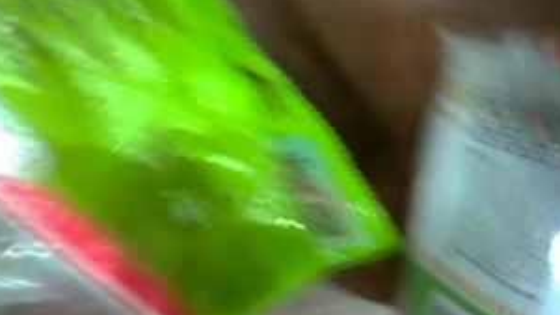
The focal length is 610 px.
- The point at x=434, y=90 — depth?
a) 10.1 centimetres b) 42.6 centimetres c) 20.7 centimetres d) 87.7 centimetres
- c
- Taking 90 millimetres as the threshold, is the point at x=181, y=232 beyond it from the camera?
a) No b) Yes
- b
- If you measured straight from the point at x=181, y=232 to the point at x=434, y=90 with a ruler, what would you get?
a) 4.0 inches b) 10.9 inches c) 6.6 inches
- a
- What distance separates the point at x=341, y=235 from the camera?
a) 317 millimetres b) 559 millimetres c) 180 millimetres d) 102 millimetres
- c
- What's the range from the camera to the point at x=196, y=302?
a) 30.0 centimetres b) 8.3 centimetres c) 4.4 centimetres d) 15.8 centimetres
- d
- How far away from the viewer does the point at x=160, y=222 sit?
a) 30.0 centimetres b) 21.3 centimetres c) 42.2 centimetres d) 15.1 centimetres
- d
